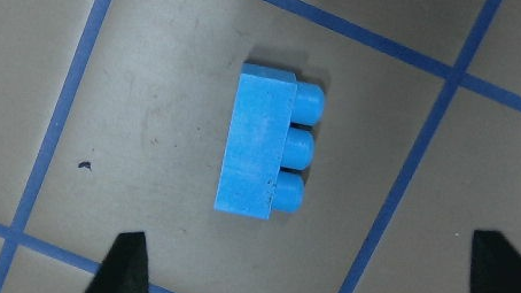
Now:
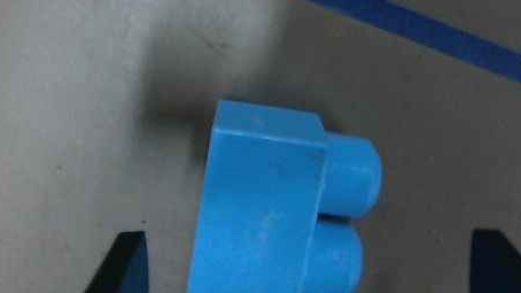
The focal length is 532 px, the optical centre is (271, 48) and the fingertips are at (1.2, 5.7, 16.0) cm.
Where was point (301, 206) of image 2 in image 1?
[282, 114]
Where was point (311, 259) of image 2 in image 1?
[286, 144]
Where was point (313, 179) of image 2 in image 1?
[288, 101]
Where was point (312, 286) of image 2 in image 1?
[287, 161]
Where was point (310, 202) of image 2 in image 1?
[286, 112]
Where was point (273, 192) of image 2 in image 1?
[269, 107]
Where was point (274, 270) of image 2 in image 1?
[267, 149]
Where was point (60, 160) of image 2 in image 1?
[156, 92]
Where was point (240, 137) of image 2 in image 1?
[253, 78]
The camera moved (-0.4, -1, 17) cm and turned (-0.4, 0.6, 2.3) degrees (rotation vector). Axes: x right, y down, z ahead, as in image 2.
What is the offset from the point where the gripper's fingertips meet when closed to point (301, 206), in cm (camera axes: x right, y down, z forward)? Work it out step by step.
Match in image 1: (282, 114)
Lens distortion: small
Without the rotation = (282, 114) rotated by (0.4, -0.6, -2.3) degrees = (279, 110)
Disparity in y = 110 - 206 = -96 px
Pixels from centre = 110 - 48 = 62 px
Depth = (focal length * move down - pixels from centre * move ahead) / disparity = (532 * (-1) - 62 * 17) / (-96) = (-532 - 1054) / (-96) = -1586 / (-96) = 16.5 cm
Right of the camera = (x - centre x) * depth / focal length = (301 - 271) * 16.5 / 532 = 0.9 cm
Down from the camera = (y - centre y) * depth / focal length = (206 - 48) * 16.5 / 532 = 4.9 cm
From the fingertips = (right, down, depth) - fingertips = (0.9, 4.9, 16.5) - (1.2, 5.7, 16.0) = (-0.3, -0.8, 0.5) cm
If I closed now, would that point be between the fingertips? maybe
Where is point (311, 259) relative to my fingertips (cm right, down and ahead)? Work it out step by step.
Match in image 1: (286, 144)
Lens distortion: small
Without the rotation = (286, 144) rotated by (0.4, -0.6, -2.3) degrees = (284, 140)
Disparity in y = 140 - 259 = -119 px
Pixels from centre = 140 - 48 = 92 px
Depth = (focal length * move down - pixels from centre * move ahead) / disparity = (532 * (-1) - 92 * 17) / (-119) = (-532 - 1564) / (-119) = -2096 / (-119) = 17.6 cm
Right of the camera = (x - centre x) * depth / focal length = (311 - 271) * 17.6 / 532 = 1.3 cm
Down from the camera = (y - centre y) * depth / focal length = (259 - 48) * 17.6 / 532 = 7.0 cm
From the fingertips = (right, down, depth) - fingertips = (1.3, 7.0, 17.6) - (1.2, 5.7, 16.0) = (0.1, 1.3, 1.6) cm
If I closed now, would that point be between the fingertips? maybe
